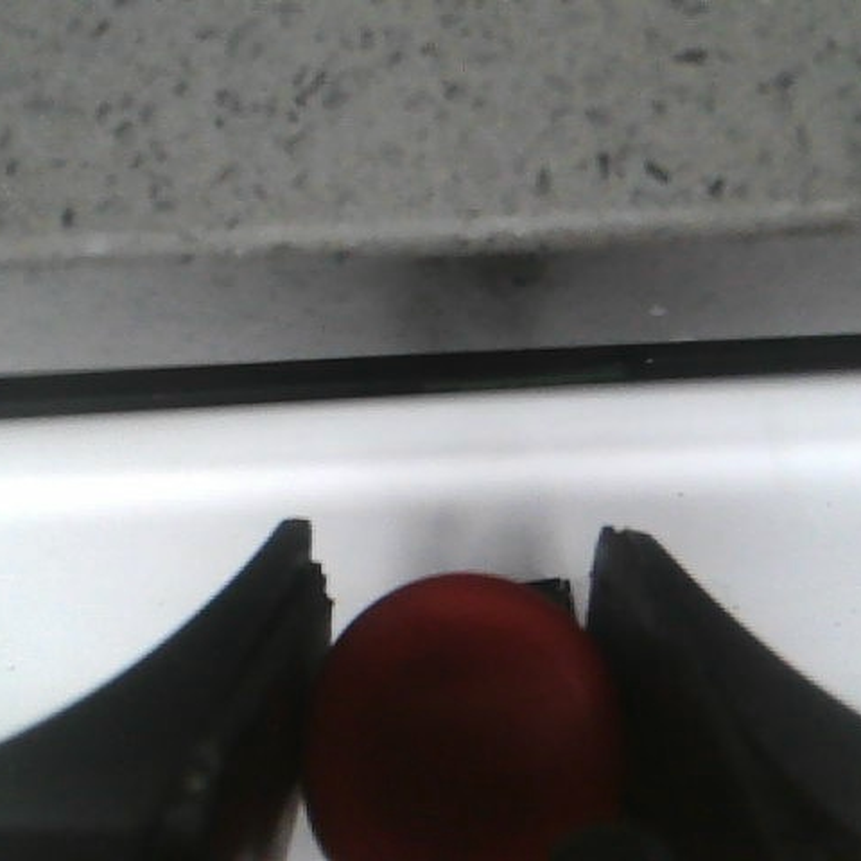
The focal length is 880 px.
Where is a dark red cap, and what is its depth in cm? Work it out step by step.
Position in the image: (461, 714)
Edges: (311, 717), (616, 717)
Apparent span = 616 − 311 = 305 px
Physical span ≈ 3.5 cm
Distance = focal length × physical span / apparent span = 880 × 3.5 / 305 = 10.1 cm
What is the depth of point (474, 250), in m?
0.096
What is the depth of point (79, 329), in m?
0.117
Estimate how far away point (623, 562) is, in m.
0.113
